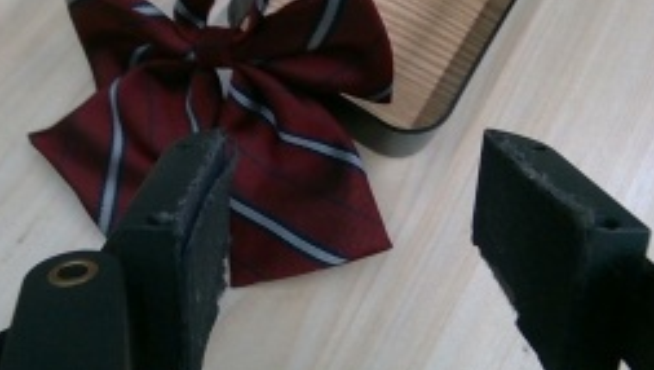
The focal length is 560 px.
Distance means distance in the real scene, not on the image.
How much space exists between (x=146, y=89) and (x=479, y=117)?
143 millimetres

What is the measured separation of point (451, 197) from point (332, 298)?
0.211ft

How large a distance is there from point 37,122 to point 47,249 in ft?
0.182

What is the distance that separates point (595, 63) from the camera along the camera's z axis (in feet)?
0.854

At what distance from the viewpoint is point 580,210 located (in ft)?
0.245

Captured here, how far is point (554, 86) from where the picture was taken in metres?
0.255

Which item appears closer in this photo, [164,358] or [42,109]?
[164,358]

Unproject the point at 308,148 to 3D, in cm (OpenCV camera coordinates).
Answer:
(-0.7, -1.5, 22.1)

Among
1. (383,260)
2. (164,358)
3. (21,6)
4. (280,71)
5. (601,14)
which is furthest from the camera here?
(601,14)

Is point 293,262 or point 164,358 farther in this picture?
point 293,262

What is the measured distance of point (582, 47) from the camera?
0.262m

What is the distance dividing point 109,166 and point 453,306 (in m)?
0.146

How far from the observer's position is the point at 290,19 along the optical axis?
0.184m

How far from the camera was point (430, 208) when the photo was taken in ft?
0.767

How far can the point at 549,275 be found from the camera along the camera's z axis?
0.081 meters

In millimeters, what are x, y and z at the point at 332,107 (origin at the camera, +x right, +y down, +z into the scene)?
(2, -31, 223)

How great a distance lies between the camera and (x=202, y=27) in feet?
0.685

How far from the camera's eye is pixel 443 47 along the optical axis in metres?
0.246

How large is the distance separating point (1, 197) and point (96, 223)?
0.144 feet

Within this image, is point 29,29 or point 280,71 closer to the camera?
point 280,71

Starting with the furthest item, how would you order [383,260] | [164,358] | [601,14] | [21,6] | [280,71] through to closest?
1. [601,14]
2. [21,6]
3. [383,260]
4. [280,71]
5. [164,358]

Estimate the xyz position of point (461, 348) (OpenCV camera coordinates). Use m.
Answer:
(0.050, 0.061, 0.218)
